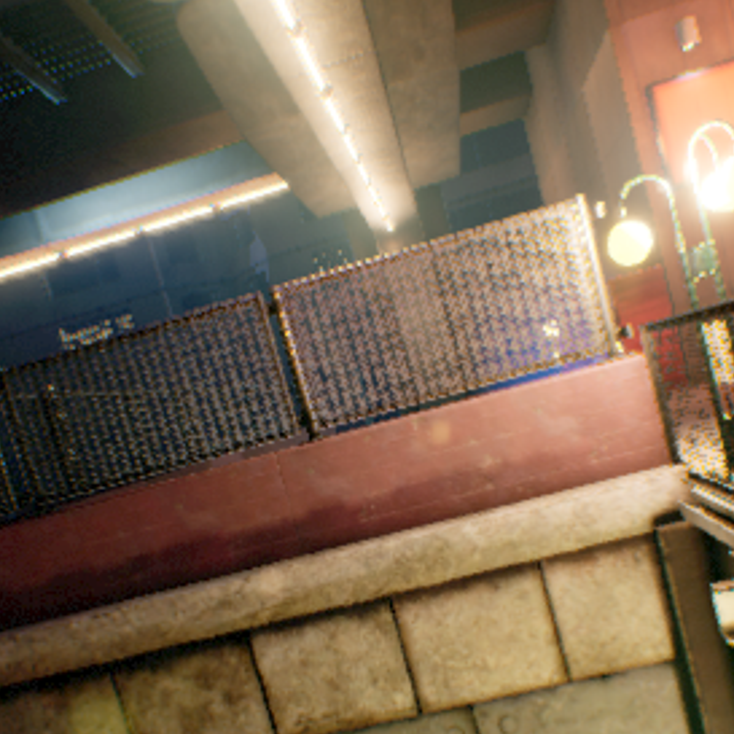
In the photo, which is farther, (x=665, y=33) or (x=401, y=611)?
(x=665, y=33)

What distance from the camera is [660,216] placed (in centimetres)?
1442

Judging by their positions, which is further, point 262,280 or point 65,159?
point 262,280

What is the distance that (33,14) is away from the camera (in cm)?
1663

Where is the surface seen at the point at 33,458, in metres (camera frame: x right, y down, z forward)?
(-2.81, 0.82, 7.22)

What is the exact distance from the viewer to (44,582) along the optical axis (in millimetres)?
7128

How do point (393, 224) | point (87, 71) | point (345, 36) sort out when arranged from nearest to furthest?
point (345, 36) < point (87, 71) < point (393, 224)

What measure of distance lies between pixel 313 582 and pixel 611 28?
11437mm

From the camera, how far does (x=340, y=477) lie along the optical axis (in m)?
6.88

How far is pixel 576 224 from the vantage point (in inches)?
266

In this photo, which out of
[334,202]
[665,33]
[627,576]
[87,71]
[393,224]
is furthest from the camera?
[393,224]

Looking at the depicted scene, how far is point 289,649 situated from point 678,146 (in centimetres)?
1092

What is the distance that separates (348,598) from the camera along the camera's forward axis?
21.3 feet

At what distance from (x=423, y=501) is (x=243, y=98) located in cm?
1185

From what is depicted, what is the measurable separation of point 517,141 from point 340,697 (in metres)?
36.0

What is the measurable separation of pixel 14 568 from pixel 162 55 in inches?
564

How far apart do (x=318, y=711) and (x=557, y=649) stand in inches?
78.3

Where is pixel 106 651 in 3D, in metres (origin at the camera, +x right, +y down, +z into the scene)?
(-2.11, 2.33, 6.68)

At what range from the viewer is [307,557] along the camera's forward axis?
6745mm

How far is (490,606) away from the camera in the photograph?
6523 mm

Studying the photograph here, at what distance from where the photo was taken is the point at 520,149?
130 ft

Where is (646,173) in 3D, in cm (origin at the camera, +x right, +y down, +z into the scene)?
(449, -297, 1447)

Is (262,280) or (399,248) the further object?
(262,280)
